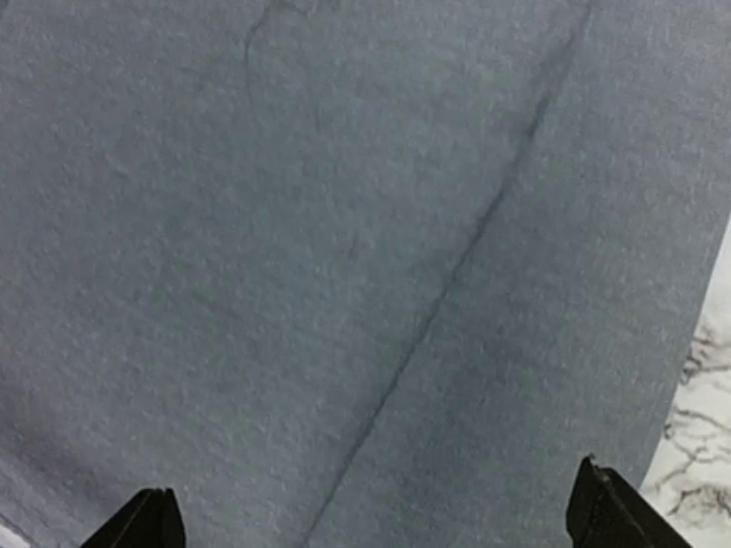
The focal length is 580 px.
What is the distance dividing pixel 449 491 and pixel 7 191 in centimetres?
22.7

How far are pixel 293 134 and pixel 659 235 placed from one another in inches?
5.19

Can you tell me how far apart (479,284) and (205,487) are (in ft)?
0.425

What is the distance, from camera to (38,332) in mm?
226

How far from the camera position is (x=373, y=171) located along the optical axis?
0.649ft

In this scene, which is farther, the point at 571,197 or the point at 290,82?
the point at 290,82

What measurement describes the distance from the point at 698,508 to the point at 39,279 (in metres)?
0.277

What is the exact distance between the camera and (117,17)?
0.723 ft

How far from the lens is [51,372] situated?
22.5 centimetres

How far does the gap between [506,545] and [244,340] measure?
0.120 meters

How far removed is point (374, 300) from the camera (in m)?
0.197

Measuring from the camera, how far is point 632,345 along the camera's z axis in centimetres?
18.1

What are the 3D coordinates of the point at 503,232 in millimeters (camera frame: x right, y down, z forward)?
(46, -13, 189)

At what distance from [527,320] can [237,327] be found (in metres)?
0.102

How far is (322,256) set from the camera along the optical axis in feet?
0.659

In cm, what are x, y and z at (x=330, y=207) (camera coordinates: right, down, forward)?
(-1.2, -2.3, 20.0)

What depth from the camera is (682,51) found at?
0.556ft

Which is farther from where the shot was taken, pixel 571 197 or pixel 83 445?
pixel 83 445

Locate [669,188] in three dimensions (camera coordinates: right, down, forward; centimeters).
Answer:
(10.1, -2.7, 17.5)

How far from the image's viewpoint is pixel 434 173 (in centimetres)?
19.4
